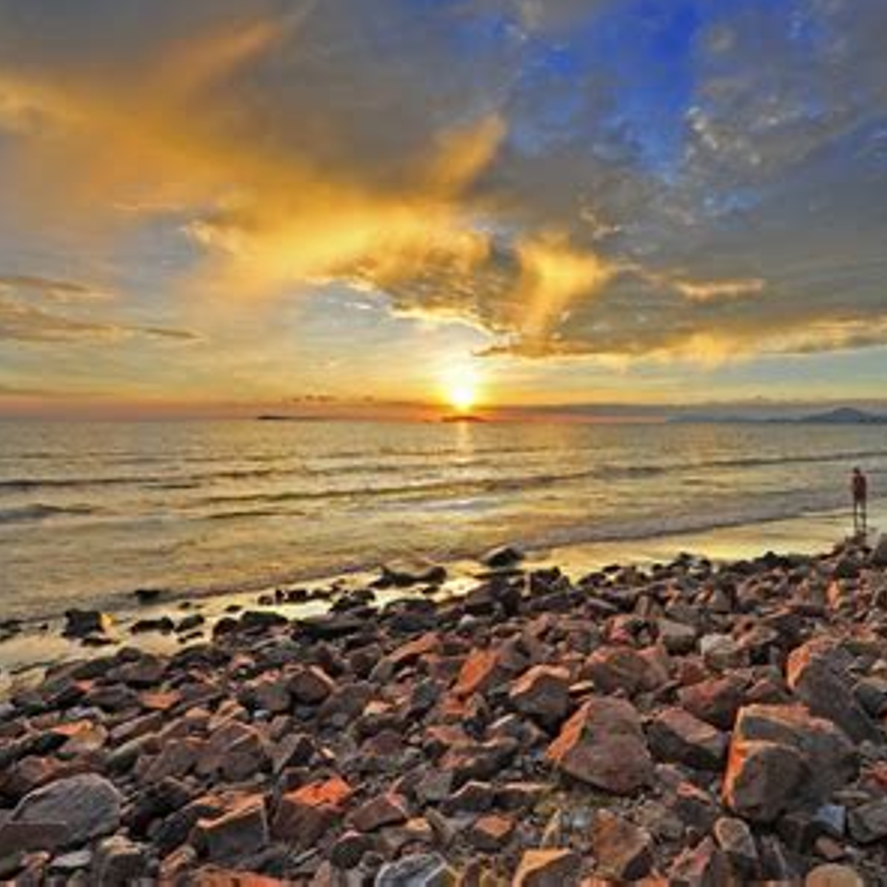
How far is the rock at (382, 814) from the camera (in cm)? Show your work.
Edges: (346, 821), (409, 804)
True size ≈ 33.5 cm
Size in the image = √((409 − 346)² + (821 − 804)²) = 65 px
Focal length ≈ 690 px
Distance = focal length × true size / size in the image = 690 × 33.5 / 65 = 355.6 cm
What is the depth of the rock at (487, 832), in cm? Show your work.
Edges: (464, 833), (514, 832)
True size ≈ 23.8 cm
Size in the image = √((514 − 464)² + (833 − 832)²) = 50 px
Distance = focal length × true size / size in the image = 690 × 23.8 / 50 = 328.4 cm
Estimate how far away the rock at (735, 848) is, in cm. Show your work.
Edges: (720, 816), (756, 878)
True size ≈ 29.8 cm
Size in the image = √((756 − 720)² + (878 − 816)²) = 72 px
Distance = focal length × true size / size in the image = 690 × 29.8 / 72 = 285.6 cm
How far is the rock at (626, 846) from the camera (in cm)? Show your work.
Edges: (619, 814), (619, 882)
True size ≈ 28.9 cm
Size in the image = 882 − 814 = 68 px
Distance = focal length × true size / size in the image = 690 × 28.9 / 68 = 293.2 cm
